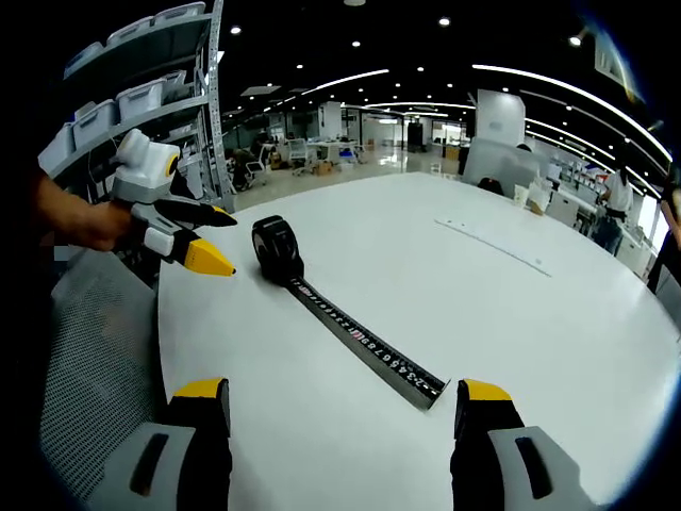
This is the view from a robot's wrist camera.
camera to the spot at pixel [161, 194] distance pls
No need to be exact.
About 7 inches from the camera.
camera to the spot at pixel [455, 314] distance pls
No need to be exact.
About 10 inches from the camera.
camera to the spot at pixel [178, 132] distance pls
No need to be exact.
About 48 inches from the camera.
